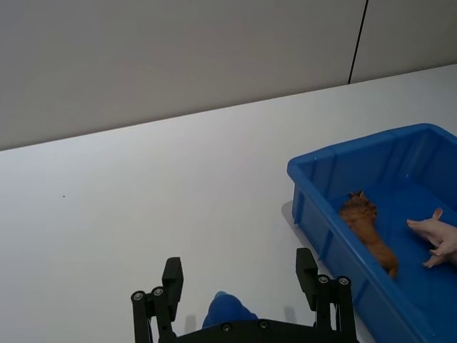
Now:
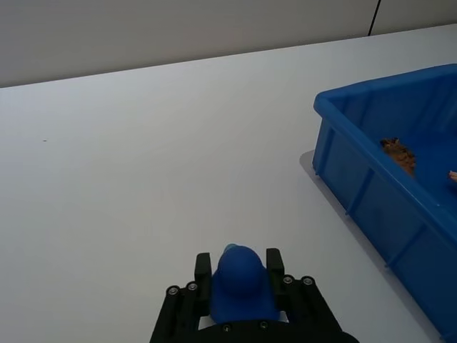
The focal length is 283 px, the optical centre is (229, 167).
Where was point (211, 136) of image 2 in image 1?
[205, 189]
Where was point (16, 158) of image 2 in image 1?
[39, 213]
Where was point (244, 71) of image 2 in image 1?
[236, 123]
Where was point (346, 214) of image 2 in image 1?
[319, 259]
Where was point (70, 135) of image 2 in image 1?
[84, 190]
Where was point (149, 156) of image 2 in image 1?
[152, 208]
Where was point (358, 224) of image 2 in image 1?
[329, 269]
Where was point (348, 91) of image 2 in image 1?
[315, 157]
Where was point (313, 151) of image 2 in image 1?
[292, 202]
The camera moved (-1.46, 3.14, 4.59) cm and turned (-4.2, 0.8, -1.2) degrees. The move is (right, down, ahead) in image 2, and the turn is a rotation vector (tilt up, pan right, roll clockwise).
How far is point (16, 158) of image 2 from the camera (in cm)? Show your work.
In image 1: (39, 213)
Lens distortion: small
With the camera's turn undone = (39, 213) rotated by (4.2, -0.8, 1.2) degrees = (34, 188)
Disparity in y = 188 - 158 = 30 px
Pixels from centre = 188 - 167 = 21 px
Depth = (focal length * move down - pixels from centre * move ahead) / disparity = (283 * 3.14 - 21 * 4.59) / 30 = (888.62 - 96.39) / 30 = 792.23 / 30 = 26.4 cm
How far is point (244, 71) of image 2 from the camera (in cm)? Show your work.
In image 1: (236, 123)
Lens distortion: small
With the camera's turn undone = (236, 123) rotated by (4.2, -0.8, 1.2) degrees = (233, 102)
Disparity in y = 102 - 71 = 31 px
Pixels from centre = 102 - 167 = -65 px
Depth = (focal length * move down - pixels from centre * move ahead) / disparity = (283 * 3.14 - (-65) * 4.59) / 31 = (888.62 - (-298.35)) / 31 = 1186.97 / 31 = 38.3 cm
